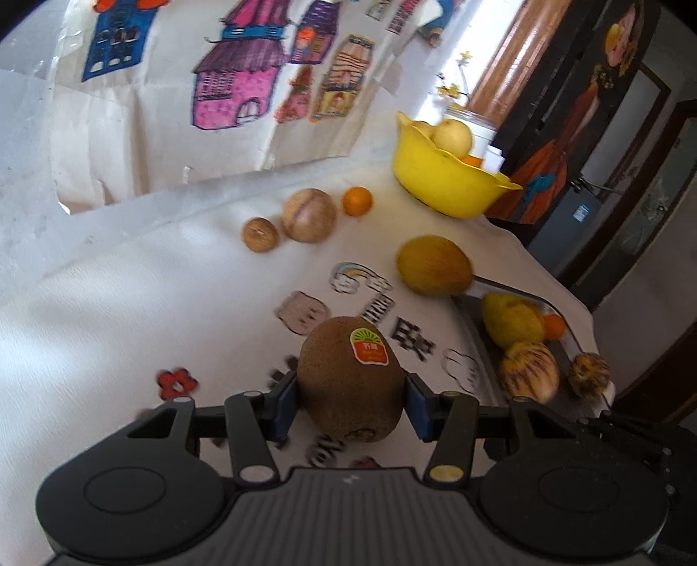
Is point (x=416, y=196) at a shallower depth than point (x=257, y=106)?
no
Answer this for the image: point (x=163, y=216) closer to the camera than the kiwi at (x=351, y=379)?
no
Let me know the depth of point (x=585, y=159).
1045 millimetres
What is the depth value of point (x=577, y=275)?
1986 millimetres
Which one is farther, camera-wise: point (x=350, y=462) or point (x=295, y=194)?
point (x=295, y=194)
